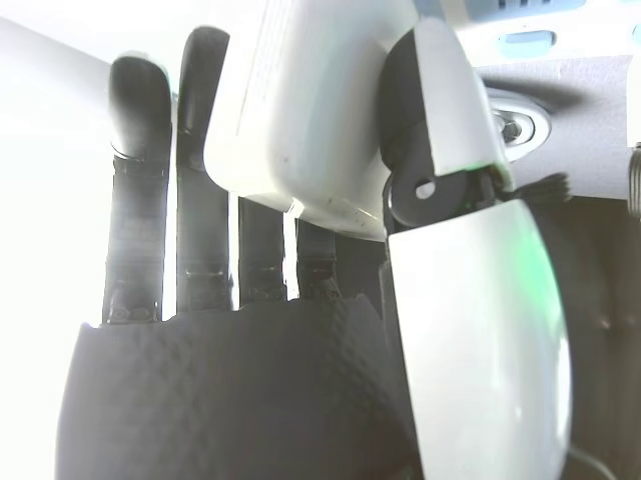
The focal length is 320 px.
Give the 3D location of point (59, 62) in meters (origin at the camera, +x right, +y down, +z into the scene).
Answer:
(-0.242, -0.180, 0.275)

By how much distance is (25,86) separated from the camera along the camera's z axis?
26.2cm

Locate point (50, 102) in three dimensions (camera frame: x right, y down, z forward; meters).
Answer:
(-0.251, -0.143, 0.277)

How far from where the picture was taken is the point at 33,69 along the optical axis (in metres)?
0.263

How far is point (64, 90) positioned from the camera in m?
0.283

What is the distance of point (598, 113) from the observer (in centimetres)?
20.5

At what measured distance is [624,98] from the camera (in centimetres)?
18.1

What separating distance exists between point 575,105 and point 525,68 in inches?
2.37

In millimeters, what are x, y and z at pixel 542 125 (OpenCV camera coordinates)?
(140, -84, 196)

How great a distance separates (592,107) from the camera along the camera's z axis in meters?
0.199

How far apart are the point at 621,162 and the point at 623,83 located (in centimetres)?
16.6

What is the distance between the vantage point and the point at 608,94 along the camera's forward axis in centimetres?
18.1

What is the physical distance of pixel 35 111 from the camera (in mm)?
271

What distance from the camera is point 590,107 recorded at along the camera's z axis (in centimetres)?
19.9
